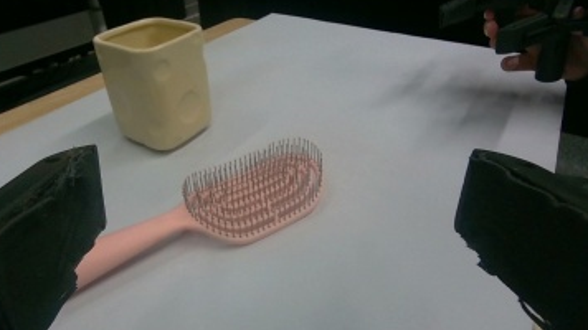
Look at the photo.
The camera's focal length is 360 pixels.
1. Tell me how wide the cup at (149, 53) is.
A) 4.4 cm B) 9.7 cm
B) 9.7 cm
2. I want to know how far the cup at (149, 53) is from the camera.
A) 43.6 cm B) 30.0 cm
B) 30.0 cm
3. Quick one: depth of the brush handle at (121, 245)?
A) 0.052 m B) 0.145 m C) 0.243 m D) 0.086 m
C) 0.243 m
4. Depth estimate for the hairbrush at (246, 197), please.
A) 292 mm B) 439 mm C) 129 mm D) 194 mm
A) 292 mm
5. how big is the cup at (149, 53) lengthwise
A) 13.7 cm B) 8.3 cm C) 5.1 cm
A) 13.7 cm
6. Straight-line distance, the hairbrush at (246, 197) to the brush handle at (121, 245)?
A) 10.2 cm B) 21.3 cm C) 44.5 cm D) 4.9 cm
A) 10.2 cm
